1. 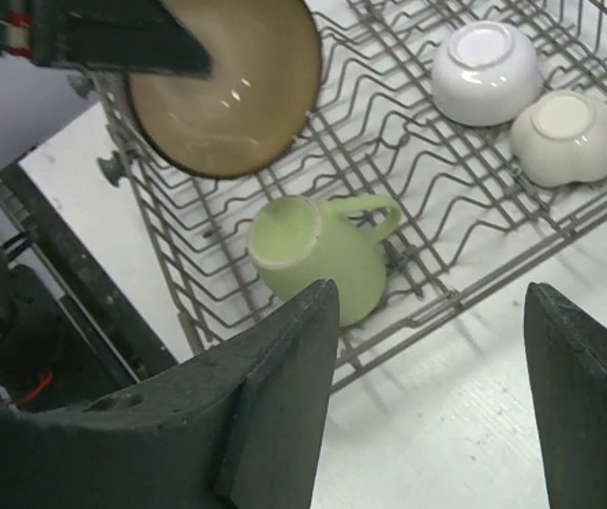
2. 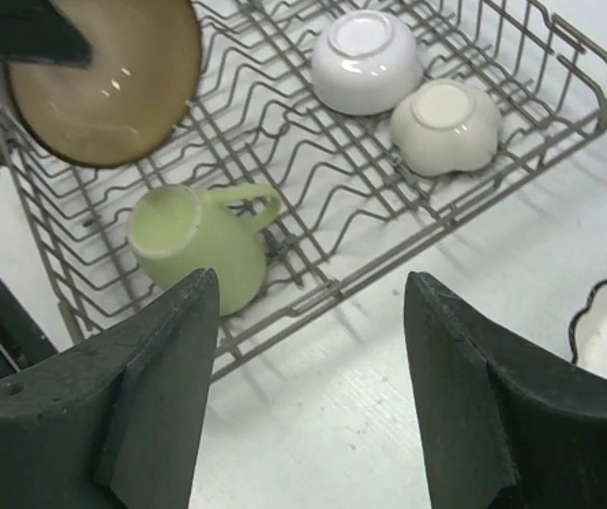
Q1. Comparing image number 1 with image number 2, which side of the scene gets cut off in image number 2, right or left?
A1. left

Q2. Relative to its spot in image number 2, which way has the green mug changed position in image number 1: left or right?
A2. right

